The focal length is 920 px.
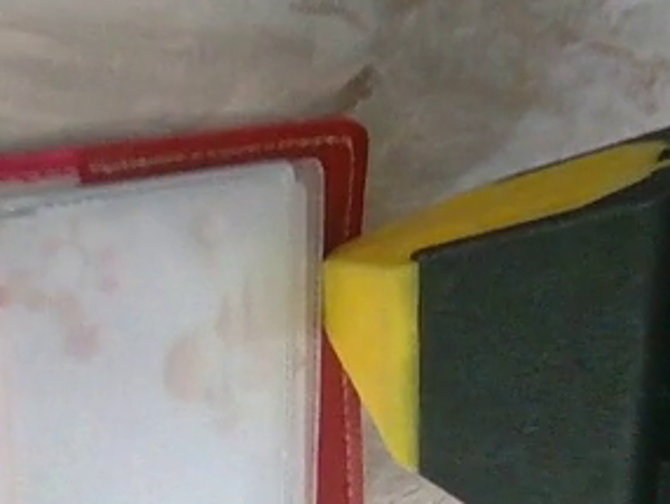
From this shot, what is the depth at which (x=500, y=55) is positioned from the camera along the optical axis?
7.68 inches

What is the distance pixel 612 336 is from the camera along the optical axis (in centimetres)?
12.5

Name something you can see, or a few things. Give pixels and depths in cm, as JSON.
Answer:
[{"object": "pale pinkish-white credit card", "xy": [141, 362], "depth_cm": 14.4}]

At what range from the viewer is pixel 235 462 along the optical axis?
0.533 ft

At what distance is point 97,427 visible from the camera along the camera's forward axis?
0.141m

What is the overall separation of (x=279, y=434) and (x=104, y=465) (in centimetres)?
3.6

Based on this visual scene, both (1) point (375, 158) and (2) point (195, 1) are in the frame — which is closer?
(2) point (195, 1)

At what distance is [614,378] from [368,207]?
0.068 m

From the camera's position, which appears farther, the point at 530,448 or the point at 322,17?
the point at 322,17

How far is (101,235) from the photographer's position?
5.24 inches

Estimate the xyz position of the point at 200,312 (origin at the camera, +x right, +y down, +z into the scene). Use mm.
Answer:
(-22, 10, 149)

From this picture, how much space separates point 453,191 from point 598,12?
5.8 centimetres

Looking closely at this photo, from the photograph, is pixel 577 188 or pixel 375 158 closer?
pixel 577 188

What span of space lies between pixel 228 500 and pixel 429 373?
4.8 cm

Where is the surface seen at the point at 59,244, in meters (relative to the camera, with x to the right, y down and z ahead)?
(-0.039, -0.001, 0.129)

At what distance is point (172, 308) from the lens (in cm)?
14.5

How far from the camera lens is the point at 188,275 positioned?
0.476 ft

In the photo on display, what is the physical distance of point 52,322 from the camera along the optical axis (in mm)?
132
